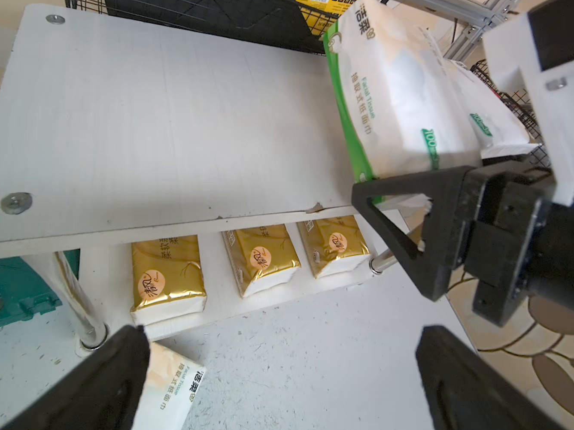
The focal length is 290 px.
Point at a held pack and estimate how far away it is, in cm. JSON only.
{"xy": [387, 99], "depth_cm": 18.9}
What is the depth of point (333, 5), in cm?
30.3
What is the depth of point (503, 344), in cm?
62.3
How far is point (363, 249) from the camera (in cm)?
47.0
